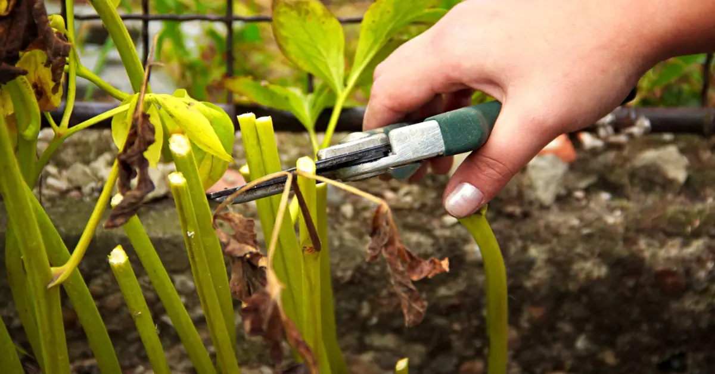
Query: What depth would a depth sensor at the camera report for the metal blade seen at (319, 170)?
Result: Depth: 40.2 centimetres.
Query: Which of the rough stone seen at (546, 177) and the green stem seen at (205, 228) is at the greater distance from the camera?
Result: The farther one is the rough stone.
Query: How much jaw opening does the withered leaf seen at (401, 265) require?
Result: It's about 2.5 centimetres across.
